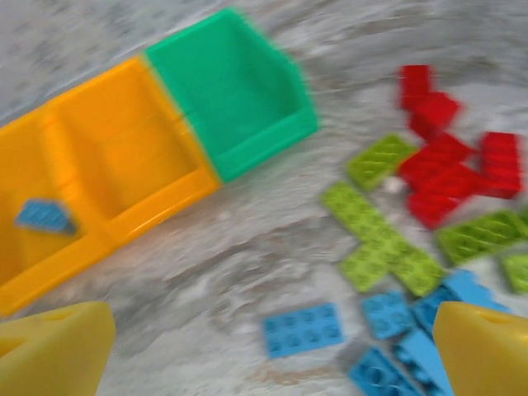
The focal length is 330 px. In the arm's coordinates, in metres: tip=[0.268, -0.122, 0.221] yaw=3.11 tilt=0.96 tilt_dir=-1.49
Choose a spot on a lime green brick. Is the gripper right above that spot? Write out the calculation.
Lime green brick: at (380, 160)
Where the gripper would land: (313, 357)
Error right in the picture ≈ 0.079 m
Error up in the picture ≈ 0.177 m
Picture right, in the arm's axes = (cos(yaw), sin(yaw)) = (cos(3.11), sin(3.11)) = (-1.000, 0.032)
Picture up, in the arm's axes = (-sin(yaw), cos(yaw)) = (-0.032, -1.000)
Move = error right * picture right + error up * picture up = 0.079 * (-1.000, 0.032) + 0.177 * (-0.032, -1.000) = (-0.085, -0.174) m
Target = tip + move = (0.268, -0.122) + (-0.085, -0.174) = (0.183, -0.296) m
Length of the move = sqrt((-0.085)^2 + (-0.174)^2) = 0.194 m
Lined up (within 0.02 m)? 0.194 >= 0.02, so no
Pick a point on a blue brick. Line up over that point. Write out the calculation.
Blue brick: at (308, 329)
Where the gripper would land: (313, 357)
Error right in the picture ≈ -0.002 m
Error up in the picture ≈ 0.020 m
Picture right, in the arm's axes = (cos(yaw), sin(yaw)) = (cos(3.11), sin(3.11)) = (-1.000, 0.032)
Picture up, in the arm's axes = (-sin(yaw), cos(yaw)) = (-0.032, -1.000)
Move = error right * picture right + error up * picture up = -0.002 * (-1.000, 0.032) + 0.020 * (-0.032, -1.000) = (0.001, -0.020) m
Target = tip + move = (0.268, -0.122) + (0.001, -0.020) = (0.269, -0.142) m
Length of the move = sqrt(0.001^2 + (-0.020)^2) = 0.02002 m
Lined up already (within 0.02 m)? 0.02002 >= 0.02, so no
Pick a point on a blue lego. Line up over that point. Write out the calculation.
Blue lego: at (389, 318)
Where the gripper would land: (313, 357)
Error right in the picture ≈ 0.063 m
Error up in the picture ≈ 0.027 m
Picture right, in the arm's axes = (cos(yaw), sin(yaw)) = (cos(3.11), sin(3.11)) = (-1.000, 0.032)
Picture up, in the arm's axes = (-sin(yaw), cos(yaw)) = (-0.032, -1.000)
Move = error right * picture right + error up * picture up = 0.063 * (-1.000, 0.032) + 0.027 * (-0.032, -1.000) = (-0.064, -0.025) m
Target = tip + move = (0.268, -0.122) + (-0.064, -0.025) = (0.204, -0.147) m
Length of the move = sqrt((-0.064)^2 + (-0.025)^2) = 0.069 m
Lined up already (within 0.02 m)? 0.069 >= 0.02, so no
